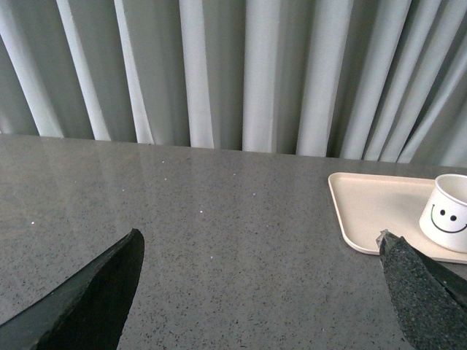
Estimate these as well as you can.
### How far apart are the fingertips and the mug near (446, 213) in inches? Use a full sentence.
Measured from the fingertips, the mug near (446, 213) is 16.7 in away.

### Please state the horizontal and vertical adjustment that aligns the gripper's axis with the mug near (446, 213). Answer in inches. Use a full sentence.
Aligning the claw with the mug near (446, 213) in the end effector's frame takes 11.6 in to the right and 6.9 in down.

